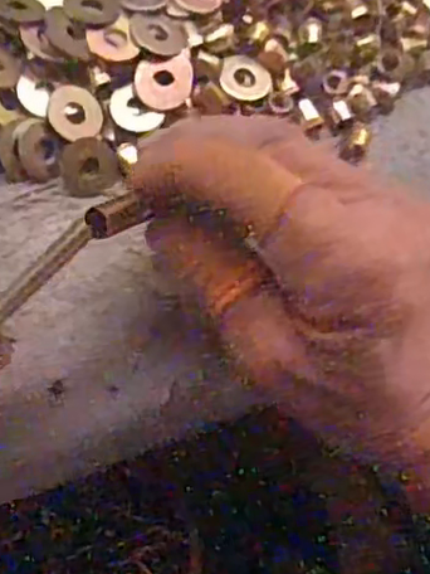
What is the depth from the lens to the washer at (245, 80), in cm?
30.4
